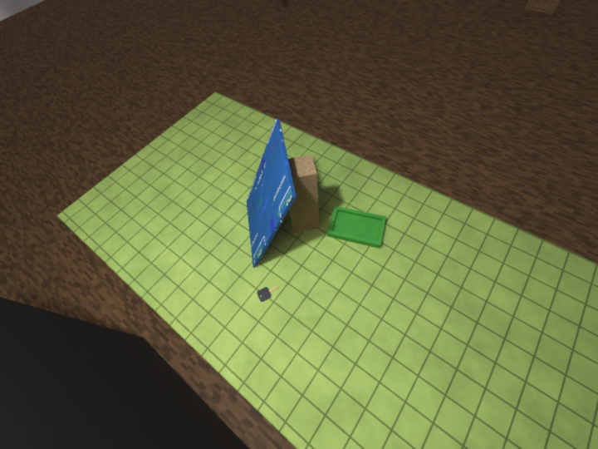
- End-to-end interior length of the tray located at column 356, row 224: 0.094 meters
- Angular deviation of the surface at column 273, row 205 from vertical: 26°
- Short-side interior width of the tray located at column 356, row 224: 0.054 meters
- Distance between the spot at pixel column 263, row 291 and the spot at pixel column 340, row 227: 0.204 meters
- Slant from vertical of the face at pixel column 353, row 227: 90°
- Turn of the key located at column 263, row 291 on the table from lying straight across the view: 27°
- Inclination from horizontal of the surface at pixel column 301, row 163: 0°
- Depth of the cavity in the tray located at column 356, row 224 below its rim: 0.008 meters
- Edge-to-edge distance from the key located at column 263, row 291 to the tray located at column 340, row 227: 0.145 meters
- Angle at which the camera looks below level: 59°
